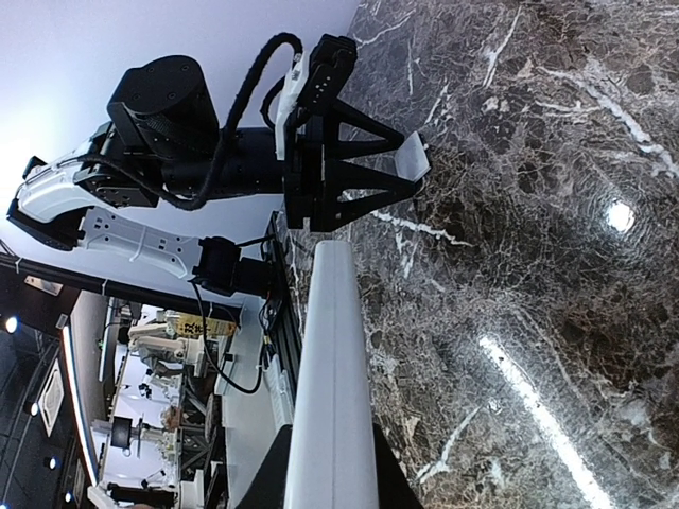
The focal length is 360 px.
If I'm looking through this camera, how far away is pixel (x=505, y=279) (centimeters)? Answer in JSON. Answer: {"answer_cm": 18.3}
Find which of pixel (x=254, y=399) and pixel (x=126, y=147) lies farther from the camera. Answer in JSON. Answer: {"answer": "pixel (x=254, y=399)"}
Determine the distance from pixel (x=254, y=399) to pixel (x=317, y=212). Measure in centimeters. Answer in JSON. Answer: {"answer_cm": 46.9}
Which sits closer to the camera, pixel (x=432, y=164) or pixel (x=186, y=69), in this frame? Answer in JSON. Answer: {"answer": "pixel (x=186, y=69)"}
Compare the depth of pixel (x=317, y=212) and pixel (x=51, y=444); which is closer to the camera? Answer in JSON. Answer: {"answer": "pixel (x=317, y=212)"}
